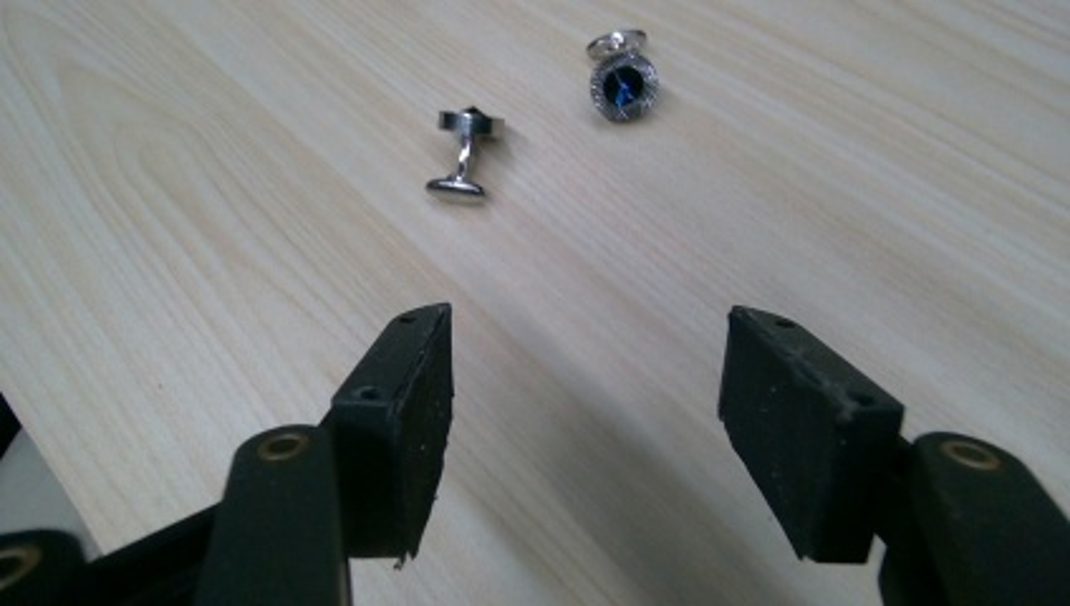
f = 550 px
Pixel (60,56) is 0.0 inches above the table.
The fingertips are 1.0 inches off the table.
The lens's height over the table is 5.3 inches.
